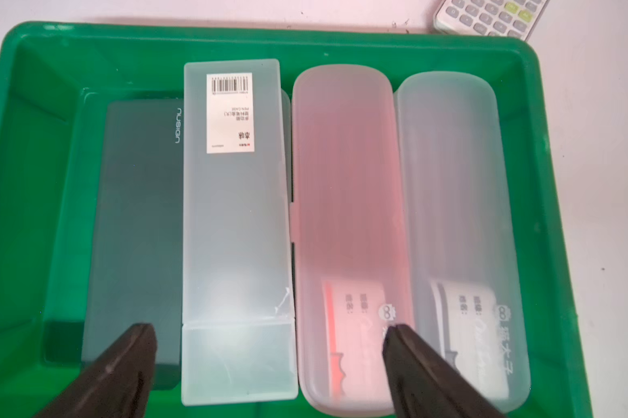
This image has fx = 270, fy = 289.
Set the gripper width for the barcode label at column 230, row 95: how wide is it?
around 0.034 m
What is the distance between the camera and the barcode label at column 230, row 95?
around 0.202 m
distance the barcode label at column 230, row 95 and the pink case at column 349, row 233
around 0.127 m
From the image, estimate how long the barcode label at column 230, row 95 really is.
around 0.057 m
